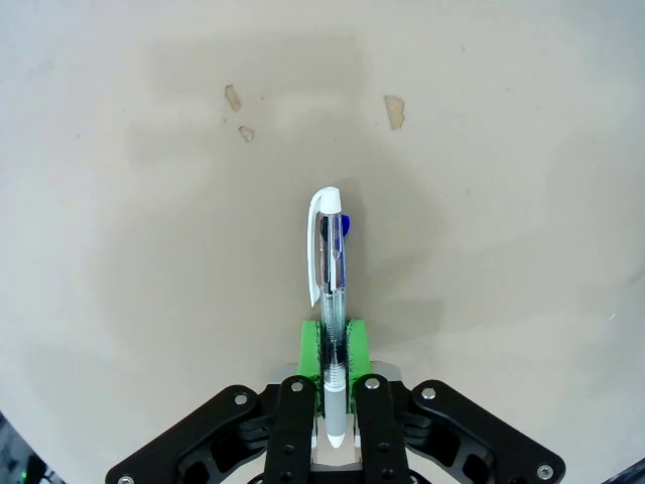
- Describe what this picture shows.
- A black gripper with green pads holds a clear and white pen above a pale, slightly marked surface.
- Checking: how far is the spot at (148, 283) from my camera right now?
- It's about 5.9 in away.
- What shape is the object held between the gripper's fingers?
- It is long, thin and roughly cylindrical, with a pointed end.
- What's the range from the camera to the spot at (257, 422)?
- Its depth is about 3.9 in.
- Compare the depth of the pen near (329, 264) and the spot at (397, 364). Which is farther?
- I think the spot at (397, 364).
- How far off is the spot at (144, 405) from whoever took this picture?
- About 7.2 in from the camera.
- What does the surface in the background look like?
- It is a plain, pale off-white surface with a few small chipped or worn marks.
